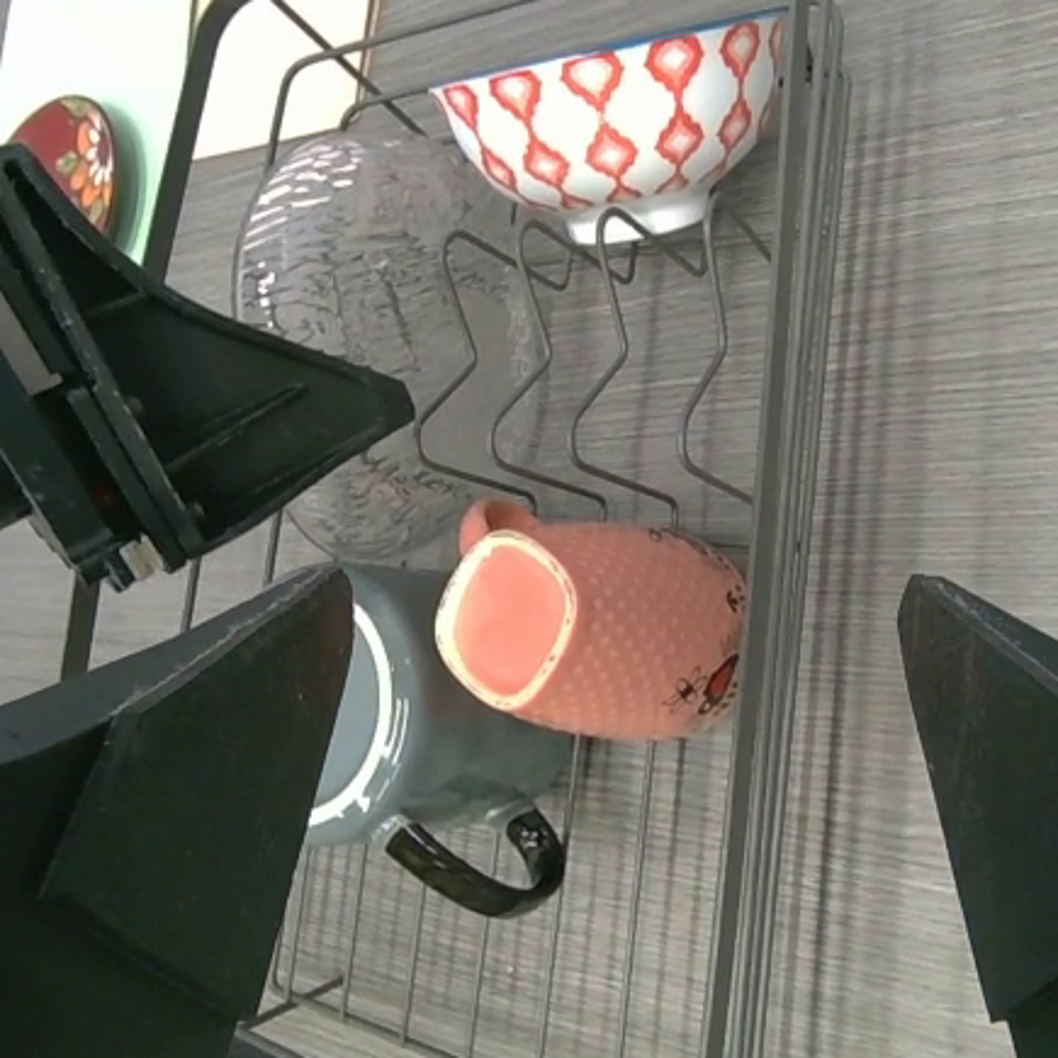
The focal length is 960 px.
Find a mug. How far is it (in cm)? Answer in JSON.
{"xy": [599, 631], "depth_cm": 24.3}
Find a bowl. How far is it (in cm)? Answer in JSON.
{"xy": [631, 127], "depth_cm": 26.8}
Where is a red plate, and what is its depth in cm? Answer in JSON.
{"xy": [69, 134], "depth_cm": 58.6}
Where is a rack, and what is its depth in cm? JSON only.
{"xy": [643, 971], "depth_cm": 32.7}
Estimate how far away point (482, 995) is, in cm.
35.7
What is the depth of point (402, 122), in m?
0.467
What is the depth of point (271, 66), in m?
0.519
